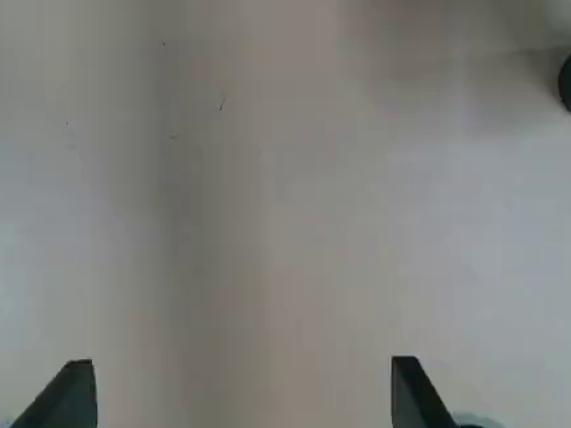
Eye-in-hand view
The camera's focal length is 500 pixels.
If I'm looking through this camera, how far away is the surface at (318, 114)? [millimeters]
607 millimeters
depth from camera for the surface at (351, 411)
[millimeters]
693 millimeters
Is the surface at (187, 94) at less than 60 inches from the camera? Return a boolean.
true
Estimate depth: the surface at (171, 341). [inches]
26.2 inches
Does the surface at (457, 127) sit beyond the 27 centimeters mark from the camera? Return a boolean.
true
